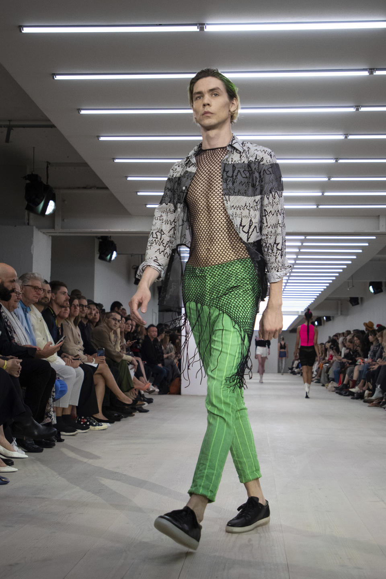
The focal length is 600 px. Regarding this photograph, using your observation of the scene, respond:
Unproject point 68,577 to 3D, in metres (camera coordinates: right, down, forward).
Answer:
(-0.30, 0.69, 1.44)

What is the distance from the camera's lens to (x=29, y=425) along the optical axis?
3229mm

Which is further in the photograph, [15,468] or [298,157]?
[298,157]

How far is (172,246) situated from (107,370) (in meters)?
3.39

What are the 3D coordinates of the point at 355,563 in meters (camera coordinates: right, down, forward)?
(0.42, 0.72, 1.58)

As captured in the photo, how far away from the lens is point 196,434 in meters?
4.47

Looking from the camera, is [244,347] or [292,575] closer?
[292,575]

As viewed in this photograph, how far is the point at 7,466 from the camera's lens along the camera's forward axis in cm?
292

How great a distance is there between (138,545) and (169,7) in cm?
351

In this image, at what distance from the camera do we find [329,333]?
1149 inches

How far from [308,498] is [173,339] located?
9.68 metres

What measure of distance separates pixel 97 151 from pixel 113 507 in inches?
215

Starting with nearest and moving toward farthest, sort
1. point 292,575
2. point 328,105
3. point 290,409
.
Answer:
point 292,575 < point 328,105 < point 290,409

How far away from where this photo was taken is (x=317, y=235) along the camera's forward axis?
32.7ft

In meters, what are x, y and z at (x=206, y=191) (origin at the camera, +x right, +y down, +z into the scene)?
(0.04, -0.32, 1.94)

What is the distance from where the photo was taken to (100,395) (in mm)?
5188

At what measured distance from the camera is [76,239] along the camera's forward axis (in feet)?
40.2

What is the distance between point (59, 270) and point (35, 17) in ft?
27.5

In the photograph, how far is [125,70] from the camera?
4.95m

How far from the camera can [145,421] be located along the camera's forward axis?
5535 mm

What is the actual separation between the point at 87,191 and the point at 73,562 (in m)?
8.72

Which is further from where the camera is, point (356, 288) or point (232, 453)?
point (356, 288)

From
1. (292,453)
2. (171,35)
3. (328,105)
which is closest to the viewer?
(292,453)
